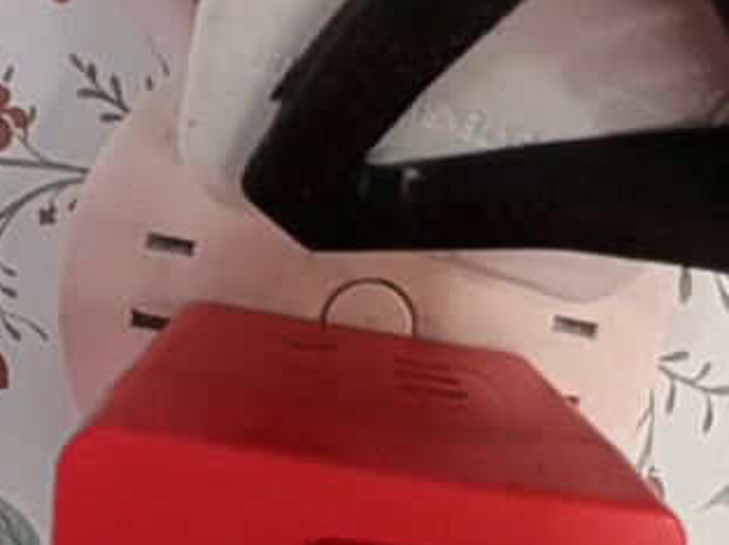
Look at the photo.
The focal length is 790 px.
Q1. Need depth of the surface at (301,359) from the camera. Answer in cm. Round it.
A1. Approximately 9 centimetres.

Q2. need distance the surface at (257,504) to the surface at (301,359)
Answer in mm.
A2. Around 33 millimetres, point to point.

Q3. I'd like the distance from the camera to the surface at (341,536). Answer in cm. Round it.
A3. The depth is 6 centimetres.

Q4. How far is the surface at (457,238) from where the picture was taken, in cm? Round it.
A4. Somewhere near 9 centimetres.

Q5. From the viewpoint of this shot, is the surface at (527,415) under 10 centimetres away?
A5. Yes

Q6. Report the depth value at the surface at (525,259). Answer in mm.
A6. The camera is 109 millimetres from the surface at (525,259).

